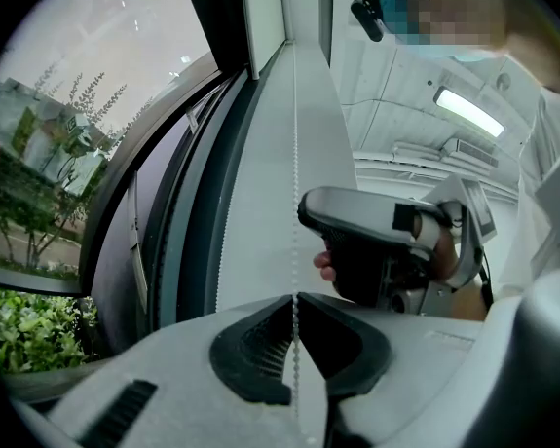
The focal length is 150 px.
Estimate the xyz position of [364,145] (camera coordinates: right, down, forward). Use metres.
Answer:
(1.080, -1.020, 1.592)

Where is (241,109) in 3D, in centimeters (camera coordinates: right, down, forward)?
(-9.5, -27.1, 29.3)

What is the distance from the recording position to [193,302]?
184mm

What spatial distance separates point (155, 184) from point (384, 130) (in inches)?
81.70

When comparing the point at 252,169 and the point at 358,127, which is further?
the point at 358,127

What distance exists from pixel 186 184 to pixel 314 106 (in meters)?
0.344

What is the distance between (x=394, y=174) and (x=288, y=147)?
2.065 metres

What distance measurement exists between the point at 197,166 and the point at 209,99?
244mm

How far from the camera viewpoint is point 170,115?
26.9 cm

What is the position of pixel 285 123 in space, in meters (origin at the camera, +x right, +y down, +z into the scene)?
(0.011, -0.234, 0.302)

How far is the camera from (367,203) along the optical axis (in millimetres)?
92

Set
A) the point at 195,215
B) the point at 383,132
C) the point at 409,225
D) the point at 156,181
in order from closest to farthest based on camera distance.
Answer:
the point at 409,225
the point at 195,215
the point at 156,181
the point at 383,132

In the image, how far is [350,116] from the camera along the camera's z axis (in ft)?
4.170

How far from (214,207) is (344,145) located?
0.267 meters

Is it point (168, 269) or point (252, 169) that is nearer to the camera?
point (168, 269)

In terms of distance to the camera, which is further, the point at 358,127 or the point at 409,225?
the point at 358,127

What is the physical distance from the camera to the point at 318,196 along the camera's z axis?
0.347 ft

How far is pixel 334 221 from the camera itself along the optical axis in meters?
0.099

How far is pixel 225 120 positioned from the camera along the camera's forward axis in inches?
11.38

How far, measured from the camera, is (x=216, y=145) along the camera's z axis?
0.263 metres

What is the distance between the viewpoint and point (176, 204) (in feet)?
0.594

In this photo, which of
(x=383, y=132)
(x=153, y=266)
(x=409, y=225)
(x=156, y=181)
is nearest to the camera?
(x=409, y=225)
